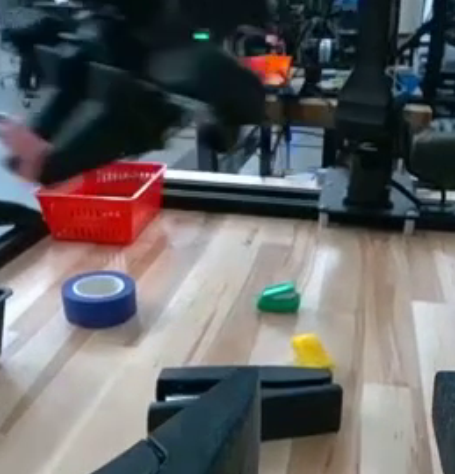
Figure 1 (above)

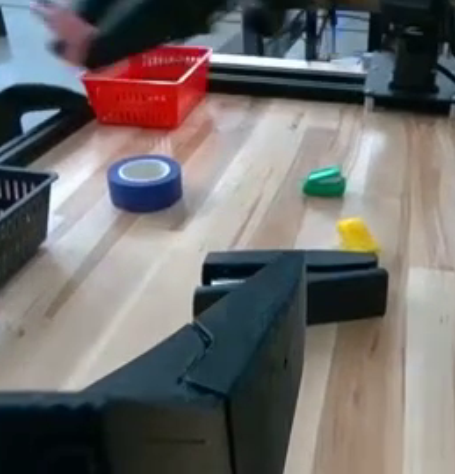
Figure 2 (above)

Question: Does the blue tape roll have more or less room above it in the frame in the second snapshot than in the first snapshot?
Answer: Less.

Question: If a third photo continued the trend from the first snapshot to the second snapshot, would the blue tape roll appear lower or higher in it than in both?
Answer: Higher.

